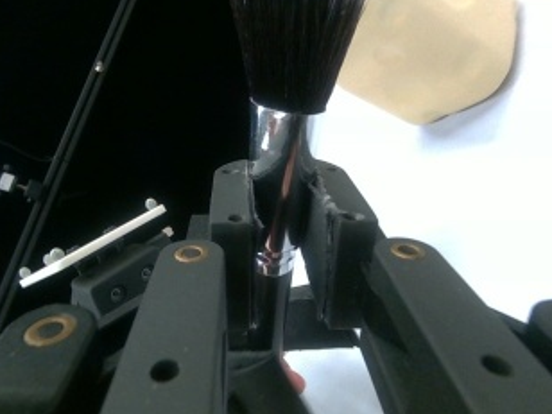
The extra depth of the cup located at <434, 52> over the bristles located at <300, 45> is 5.7 in.
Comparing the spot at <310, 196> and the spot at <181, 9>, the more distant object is the spot at <181, 9>.
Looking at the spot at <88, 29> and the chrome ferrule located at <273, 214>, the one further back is the spot at <88, 29>.
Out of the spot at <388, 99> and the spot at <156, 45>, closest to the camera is the spot at <388, 99>.
